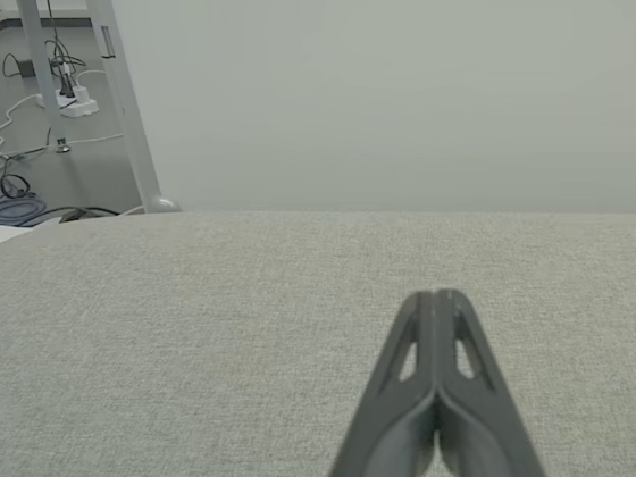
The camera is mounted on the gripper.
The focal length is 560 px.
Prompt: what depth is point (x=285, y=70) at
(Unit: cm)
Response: 65.6 centimetres

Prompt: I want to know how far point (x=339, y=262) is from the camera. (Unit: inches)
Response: 15.4 inches

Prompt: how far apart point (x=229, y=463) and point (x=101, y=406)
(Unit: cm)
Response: 8.3 centimetres

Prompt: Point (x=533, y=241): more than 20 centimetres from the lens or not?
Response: yep

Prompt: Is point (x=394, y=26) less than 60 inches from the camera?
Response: yep

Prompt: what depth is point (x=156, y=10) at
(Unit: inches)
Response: 25.6 inches

